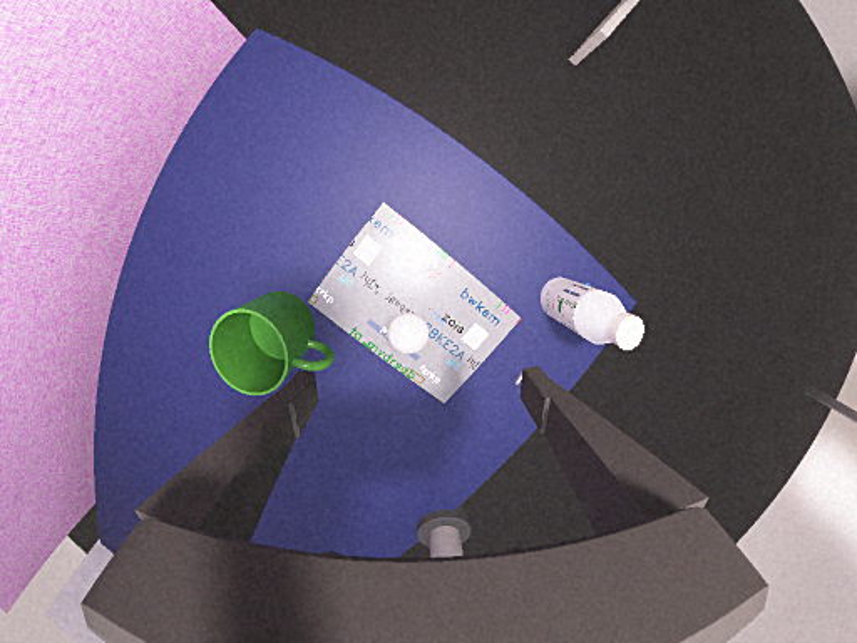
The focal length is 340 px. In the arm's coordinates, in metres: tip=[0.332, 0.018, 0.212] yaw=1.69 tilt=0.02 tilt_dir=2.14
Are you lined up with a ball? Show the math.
Ball: pixel (407, 332)
Going straight down, the gripper lands at: (413, 302)
Error right in the image ≈ -0.007 m
Error up in the image ≈ -0.020 m
Image right, in the arm's axes = (cos(yaw), sin(yaw)) = (cos(1.69), sin(1.69)) = (-0.119, 0.993)
Image up, in the arm's axes = (-sin(yaw), cos(yaw)) = (-0.993, -0.119)
Move = error right * image right + error up * image up = -0.007 * (-0.119, 0.993) + (-0.020) * (-0.993, -0.119) = (0.021, -0.005) m
Goal = tip + move = (0.332, 0.018) + (0.021, -0.005) = (0.353, 0.013) m
Distance to move = sqrt(0.021^2 + (-0.005)^2) = 0.022 m
Lined up (within 0.02 m)? 0.022 >= 0.02, so no
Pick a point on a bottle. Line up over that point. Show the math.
Bottle: pixel (591, 313)
Going straight down, the gripper lands at: (413, 302)
Error right in the image ≈ 0.161 m
Error up in the image ≈ 0.006 m (measured in the arm's xy plane; from this camera angle, the point appears below the landing spot)
Image right, in the arm's axes = (cos(yaw), sin(yaw)) = (cos(1.69), sin(1.69)) = (-0.119, 0.993)
Image up, in the arm's axes = (-sin(yaw), cos(yaw)) = (-0.993, -0.119)
Move = error right * image right + error up * image up = 0.161 * (-0.119, 0.993) + 0.006 * (-0.993, -0.119) = (-0.025, 0.159) m
Goal = tip + move = (0.332, 0.018) + (-0.025, 0.159) = (0.307, 0.177) m
Distance to move = sqrt((-0.025)^2 + 0.159^2) = 0.161 m
Already lined up (within 0.02 m)? 0.161 >= 0.02, so no
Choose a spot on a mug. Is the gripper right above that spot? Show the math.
Mug: pixel (260, 347)
Going straight down, the gripper lands at: (413, 302)
Error right in the image ≈ -0.198 m
Error up in the image ≈ -0.057 m
Image right, in the arm's axes = (cos(yaw), sin(yaw)) = (cos(1.69), sin(1.69)) = (-0.119, 0.993)
Image up, in the arm's axes = (-sin(yaw), cos(yaw)) = (-0.993, -0.119)
Move = error right * image right + error up * image up = -0.198 * (-0.119, 0.993) + (-0.057) * (-0.993, -0.119) = (0.080, -0.190) m
Goal = tip + move = (0.332, 0.018) + (0.080, -0.190) = (0.412, -0.172) m
Distance to move = sqrt(0.080^2 + (-0.190)^2) = 0.206 m
Lined up (within 0.02 m)? 0.206 >= 0.02, so no
